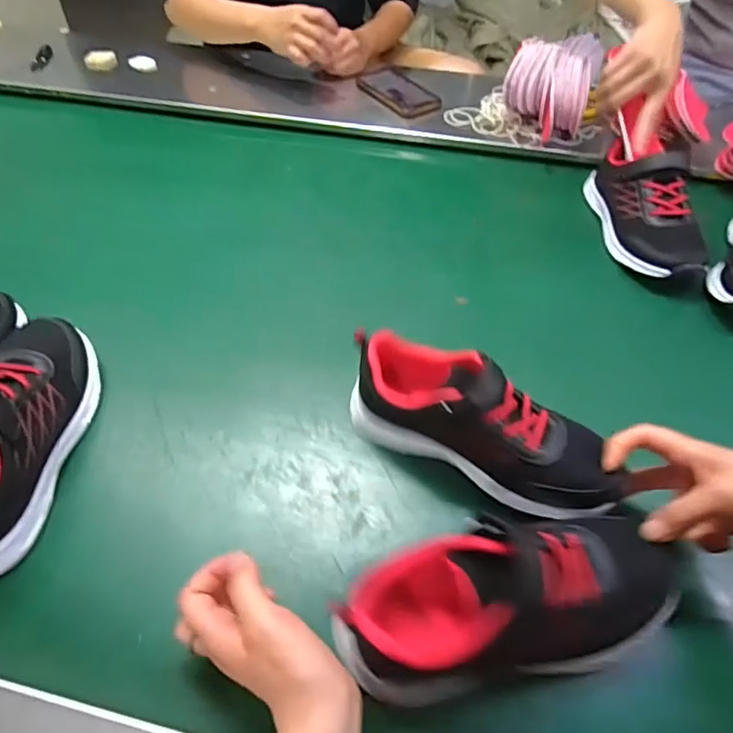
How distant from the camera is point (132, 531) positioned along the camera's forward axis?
421 millimetres

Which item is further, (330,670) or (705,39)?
(705,39)

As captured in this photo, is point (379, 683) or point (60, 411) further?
point (60, 411)

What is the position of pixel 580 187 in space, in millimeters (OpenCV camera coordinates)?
(302, -254, 737)

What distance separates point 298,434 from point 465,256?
0.307m

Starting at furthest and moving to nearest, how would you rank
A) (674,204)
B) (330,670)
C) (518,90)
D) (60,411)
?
1. (518,90)
2. (674,204)
3. (60,411)
4. (330,670)

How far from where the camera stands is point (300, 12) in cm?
78.1

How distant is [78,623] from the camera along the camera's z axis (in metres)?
0.370

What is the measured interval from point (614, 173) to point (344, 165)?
38.0 centimetres

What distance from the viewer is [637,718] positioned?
0.378 m

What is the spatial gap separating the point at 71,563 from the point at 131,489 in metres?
0.069

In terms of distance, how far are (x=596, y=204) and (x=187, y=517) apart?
24.62 inches

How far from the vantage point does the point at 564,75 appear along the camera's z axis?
734 millimetres

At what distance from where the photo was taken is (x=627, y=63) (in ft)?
2.059

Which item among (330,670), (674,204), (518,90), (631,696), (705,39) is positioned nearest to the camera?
(330,670)

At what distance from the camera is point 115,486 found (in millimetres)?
444

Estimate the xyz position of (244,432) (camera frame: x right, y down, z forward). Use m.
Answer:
(-0.113, 0.062, 0.487)

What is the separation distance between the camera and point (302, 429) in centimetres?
48.9

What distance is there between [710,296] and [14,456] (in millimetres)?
700

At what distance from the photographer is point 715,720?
38.5 cm

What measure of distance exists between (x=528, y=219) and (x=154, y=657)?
24.77 inches

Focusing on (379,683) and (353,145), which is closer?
(379,683)

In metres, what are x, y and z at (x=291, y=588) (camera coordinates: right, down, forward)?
(-0.057, 0.168, 0.394)
